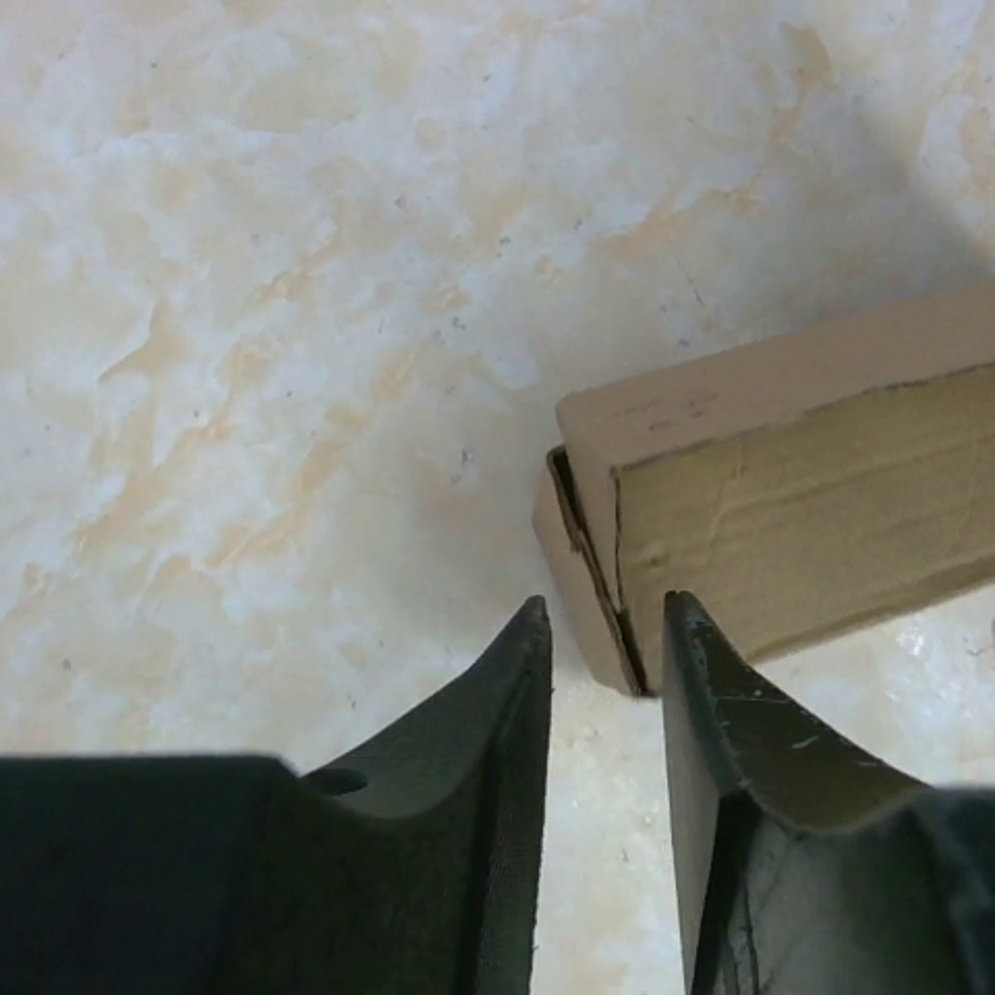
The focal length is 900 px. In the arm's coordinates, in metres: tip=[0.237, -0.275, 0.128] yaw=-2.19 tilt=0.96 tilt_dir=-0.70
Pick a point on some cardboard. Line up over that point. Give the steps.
Cardboard: at (873, 461)
Going straight down, the gripper lands at: (597, 609)
Offset right in the picture ≈ 0.052 m
Offset up in the picture ≈ 0.029 m
Picture right, in the arm's axes = (cos(yaw), sin(yaw)) = (cos(-2.19), sin(-2.19)) = (-0.580, -0.814)
Picture up, in the arm's axes = (-sin(yaw), cos(yaw)) = (0.814, -0.580)
Move = offset right · picture right + offset up · picture up = 0.052 · (-0.580, -0.814) + 0.029 · (0.814, -0.580) = (-0.007, -0.059) m
New position = tip + move = (0.237, -0.275) + (-0.007, -0.059) = (0.230, -0.334) m
Distance to move = √((-0.007)² + (-0.059)²) = 0.059 m
Lined up before moving (within 0.02 m)? 0.059 ≥ 0.02, so no
